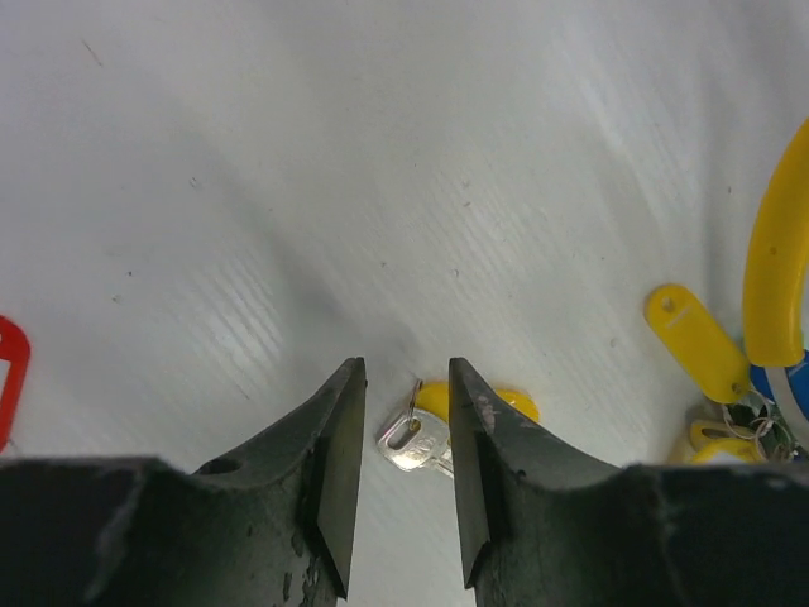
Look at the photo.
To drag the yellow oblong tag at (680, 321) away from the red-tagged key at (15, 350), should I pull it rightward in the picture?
yes
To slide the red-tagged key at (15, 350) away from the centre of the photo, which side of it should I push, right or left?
right
